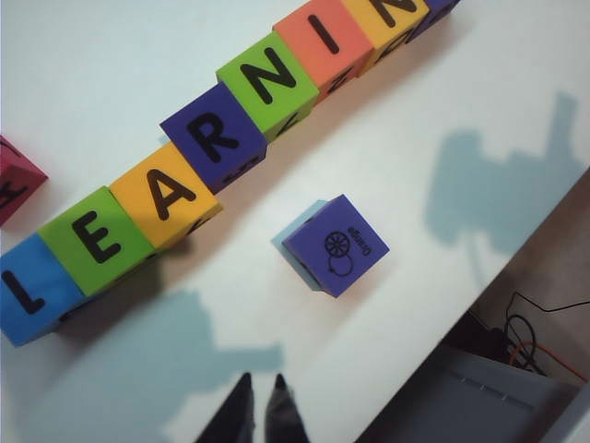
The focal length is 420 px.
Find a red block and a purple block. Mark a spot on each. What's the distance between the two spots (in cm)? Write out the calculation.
Red block: at (21, 177), depth: about 27.9 cm
Purple block: at (214, 133), depth: about 27.4 cm
Gap across the image: about 13.2 cm
Depth gap = 27.9 - 27.4 = 0.5 cm
Straight-line distance = sqrt(gap across the image^2 + depth gap^2) = sqrt(13.2^2 + 0.5^2) = 13.2 cm
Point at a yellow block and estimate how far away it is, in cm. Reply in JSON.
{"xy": [388, 25], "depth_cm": 29.4}
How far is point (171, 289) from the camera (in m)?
0.316
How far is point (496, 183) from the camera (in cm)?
35.3
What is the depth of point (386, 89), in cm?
34.4
